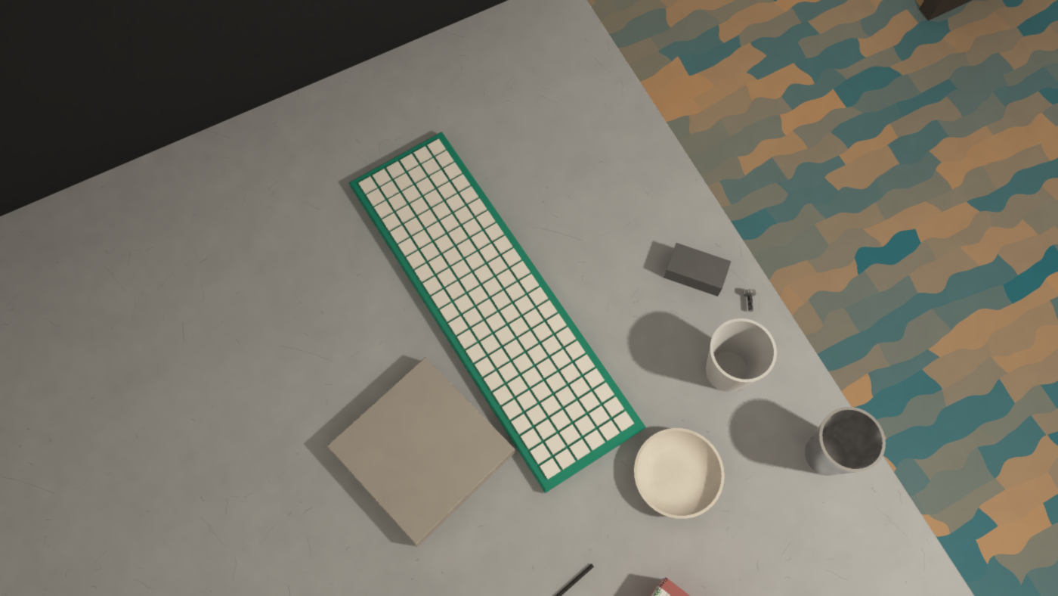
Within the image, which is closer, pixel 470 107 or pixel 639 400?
pixel 639 400

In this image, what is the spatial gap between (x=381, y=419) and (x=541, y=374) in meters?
0.181

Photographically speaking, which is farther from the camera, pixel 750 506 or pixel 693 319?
pixel 693 319

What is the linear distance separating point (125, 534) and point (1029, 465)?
60.46 inches

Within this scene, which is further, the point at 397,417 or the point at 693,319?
the point at 693,319

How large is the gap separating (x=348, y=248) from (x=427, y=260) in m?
0.098

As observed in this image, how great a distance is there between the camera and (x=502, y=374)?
3.273ft

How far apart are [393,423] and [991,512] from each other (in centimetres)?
122.5

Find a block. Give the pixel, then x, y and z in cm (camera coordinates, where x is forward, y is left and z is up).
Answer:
(697, 269), at (103.0, -19.1, 3.2)

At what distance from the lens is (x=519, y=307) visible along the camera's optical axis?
1.024m

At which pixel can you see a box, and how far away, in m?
(421,451), 0.961 m

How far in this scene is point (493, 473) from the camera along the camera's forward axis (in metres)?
0.975

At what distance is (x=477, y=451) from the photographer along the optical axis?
960 millimetres

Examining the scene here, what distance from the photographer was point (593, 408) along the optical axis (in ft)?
3.239

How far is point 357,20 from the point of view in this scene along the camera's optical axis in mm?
1082

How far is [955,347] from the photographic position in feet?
5.758

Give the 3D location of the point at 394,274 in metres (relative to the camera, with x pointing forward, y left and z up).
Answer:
(1.056, 0.157, 0.027)

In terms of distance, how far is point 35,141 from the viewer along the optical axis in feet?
3.287

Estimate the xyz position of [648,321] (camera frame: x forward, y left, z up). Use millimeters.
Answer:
(1036, -137, -27)
